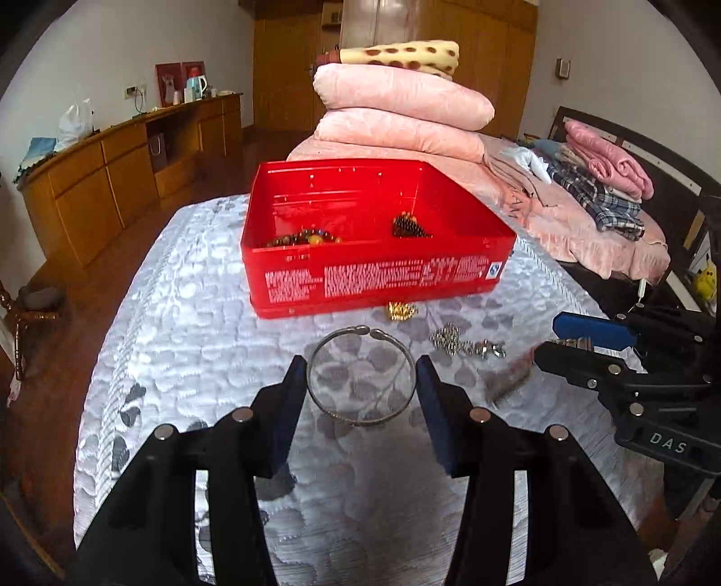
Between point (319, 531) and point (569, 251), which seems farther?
point (569, 251)

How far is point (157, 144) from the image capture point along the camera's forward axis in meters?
1.22

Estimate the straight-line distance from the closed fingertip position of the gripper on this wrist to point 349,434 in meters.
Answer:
0.06

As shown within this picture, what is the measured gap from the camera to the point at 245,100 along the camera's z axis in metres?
2.82

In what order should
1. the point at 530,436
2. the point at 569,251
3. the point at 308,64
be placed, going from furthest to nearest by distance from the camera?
the point at 308,64, the point at 569,251, the point at 530,436

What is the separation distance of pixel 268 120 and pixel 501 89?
3.15 m

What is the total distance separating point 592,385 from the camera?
0.305ft

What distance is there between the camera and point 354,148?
0.84 m

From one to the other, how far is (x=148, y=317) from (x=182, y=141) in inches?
88.09

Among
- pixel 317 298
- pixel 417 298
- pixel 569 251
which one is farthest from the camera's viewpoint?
pixel 569 251

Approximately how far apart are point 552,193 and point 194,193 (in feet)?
6.51

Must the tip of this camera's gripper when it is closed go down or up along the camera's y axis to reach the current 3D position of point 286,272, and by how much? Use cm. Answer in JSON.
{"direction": "up", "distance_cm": 5.2}

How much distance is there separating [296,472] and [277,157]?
8.378ft

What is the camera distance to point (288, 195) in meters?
0.37

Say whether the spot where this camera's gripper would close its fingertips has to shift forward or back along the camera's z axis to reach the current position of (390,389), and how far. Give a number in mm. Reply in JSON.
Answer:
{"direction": "forward", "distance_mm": 53}

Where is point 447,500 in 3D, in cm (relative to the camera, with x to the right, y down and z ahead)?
(5.0, 12.0, 12.5)

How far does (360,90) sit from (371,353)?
901 millimetres

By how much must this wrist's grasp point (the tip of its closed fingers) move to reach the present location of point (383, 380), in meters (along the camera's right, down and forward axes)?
(0.015, 0.024, 0.058)

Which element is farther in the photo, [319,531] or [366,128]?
[366,128]

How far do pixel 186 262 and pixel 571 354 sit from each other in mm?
348

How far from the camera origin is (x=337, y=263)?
19.8 cm

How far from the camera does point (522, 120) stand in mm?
2520

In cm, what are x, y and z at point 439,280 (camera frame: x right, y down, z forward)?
(6.7, -1.4, 23.8)

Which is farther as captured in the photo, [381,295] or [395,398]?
[381,295]

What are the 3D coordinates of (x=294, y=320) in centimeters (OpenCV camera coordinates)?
(-5.6, 1.9, 22.2)

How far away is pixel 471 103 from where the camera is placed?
0.74 meters

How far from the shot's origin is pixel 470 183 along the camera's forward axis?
0.76 metres
